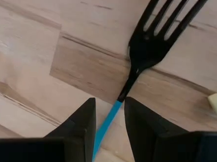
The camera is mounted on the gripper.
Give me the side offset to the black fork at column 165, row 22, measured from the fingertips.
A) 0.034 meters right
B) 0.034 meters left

A

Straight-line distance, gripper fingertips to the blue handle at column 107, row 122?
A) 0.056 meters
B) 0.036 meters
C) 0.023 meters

B

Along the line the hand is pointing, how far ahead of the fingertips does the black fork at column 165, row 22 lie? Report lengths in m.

0.009 meters

